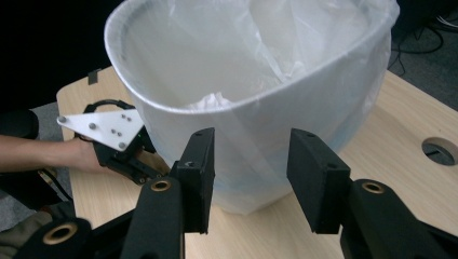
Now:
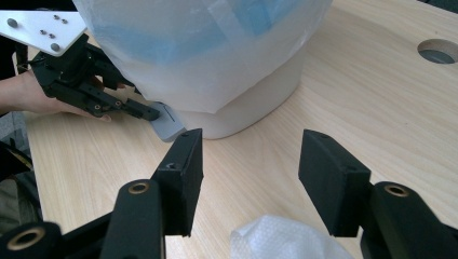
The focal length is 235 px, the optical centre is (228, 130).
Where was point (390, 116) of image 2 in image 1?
hidden
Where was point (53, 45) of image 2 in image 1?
[120, 144]
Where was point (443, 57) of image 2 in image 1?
[444, 155]
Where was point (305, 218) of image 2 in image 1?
out of view
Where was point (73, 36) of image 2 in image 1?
[134, 132]
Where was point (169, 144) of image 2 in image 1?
hidden
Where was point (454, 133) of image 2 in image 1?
hidden
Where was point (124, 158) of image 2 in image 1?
hidden
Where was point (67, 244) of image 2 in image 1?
on the gripper
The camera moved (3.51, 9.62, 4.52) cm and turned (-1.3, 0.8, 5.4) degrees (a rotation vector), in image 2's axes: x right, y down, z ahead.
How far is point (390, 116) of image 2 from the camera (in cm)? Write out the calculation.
Same point in image 1: hidden, so can't triangulate
Estimated depth ≈ 26.3 cm
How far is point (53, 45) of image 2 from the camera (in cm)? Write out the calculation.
Same point in image 1: (120, 144)
Lens distortion: small
Corrected for the turn = (120, 144) rotated by (1.3, -0.8, -5.4) degrees = (118, 149)
Shift in y = 149 − 45 = 104 px
Pixels from centre = 149 − 130 = 19 px
Depth = (focal length × move down − pixels from centre × move ahead) ÷ shift = (235 × 9.62 − 19 × 4.52) ÷ 104 = (2260.7 − 85.88) ÷ 104 = 2174.82 ÷ 104 = 20.9 cm
